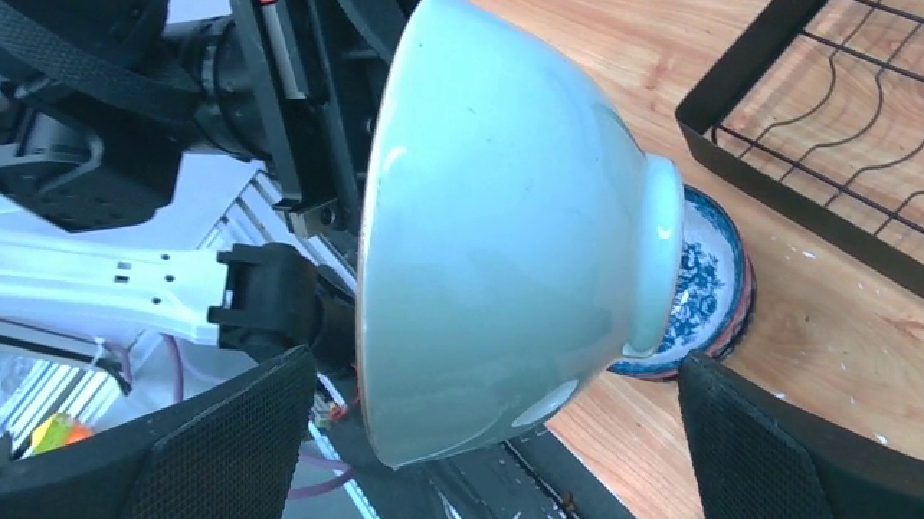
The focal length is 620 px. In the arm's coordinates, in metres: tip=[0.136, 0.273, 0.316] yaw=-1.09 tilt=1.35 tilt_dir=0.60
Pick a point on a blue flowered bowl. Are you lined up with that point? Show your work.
Blue flowered bowl: pixel (714, 298)
Going straight down, the gripper lands at: (741, 495)
Gap right in the image ≈ 0.011 m (measured parallel to the ground, though from here the point appears left of the landing spot)
Gap up in the image ≈ 0.108 m
Image right, in the arm's axes = (cos(yaw), sin(yaw)) = (cos(-1.09), sin(-1.09)) = (0.462, -0.887)
Image up, in the arm's axes = (-sin(yaw), cos(yaw)) = (0.887, 0.462)
Move = gap right · image right + gap up · image up = 0.011 · (0.462, -0.887) + 0.108 · (0.887, 0.462) = (0.101, 0.040) m
Goal = tip + move = (0.136, 0.273) + (0.101, 0.040) = (0.237, 0.313) m
Length of the move = √(0.101² + 0.040²) = 0.109 m
Lined up (within 0.02 m)? 0.109 ≥ 0.02, so no
